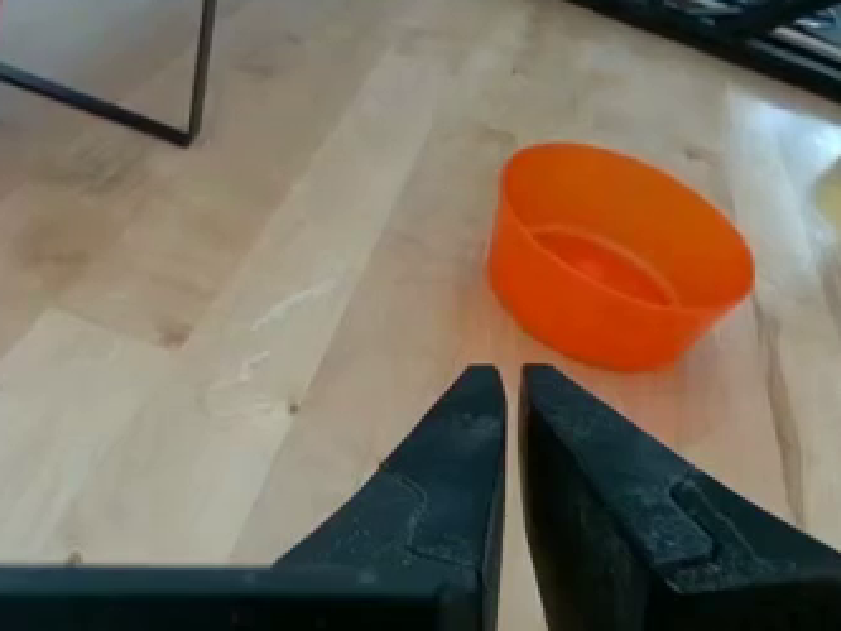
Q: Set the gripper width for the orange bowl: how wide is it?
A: 9.5cm
